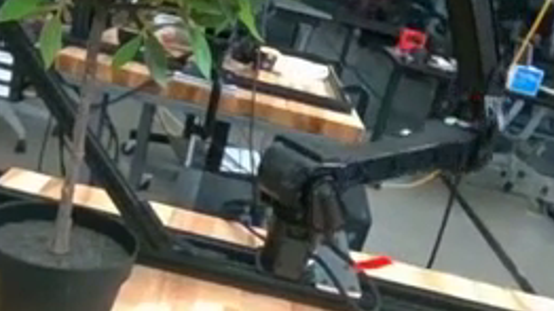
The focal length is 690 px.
Of the spot at (x=523, y=235) and the spot at (x=7, y=142), which one is farther from the camera?
Answer:
The spot at (x=523, y=235) is more distant.
Of the spot at (x=390, y=307) and the spot at (x=163, y=212), which one is farther from the camera?
Answer:
The spot at (x=163, y=212) is more distant.
Of the spot at (x=24, y=155) and the spot at (x=261, y=261), which one is farther from the camera?
Answer:
The spot at (x=24, y=155) is more distant.
